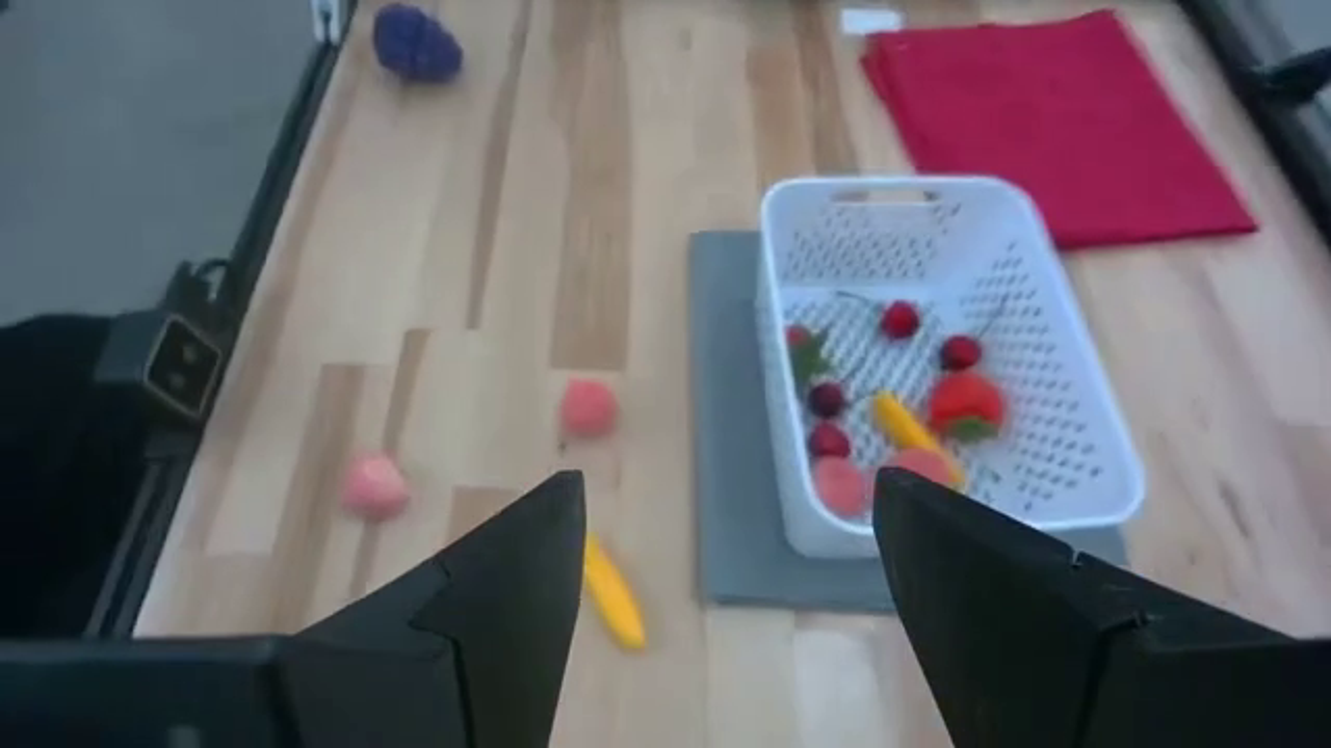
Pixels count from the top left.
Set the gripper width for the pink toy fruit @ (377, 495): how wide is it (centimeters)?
2.8 centimetres
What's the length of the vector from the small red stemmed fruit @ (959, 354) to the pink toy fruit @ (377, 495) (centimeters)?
32.8 centimetres
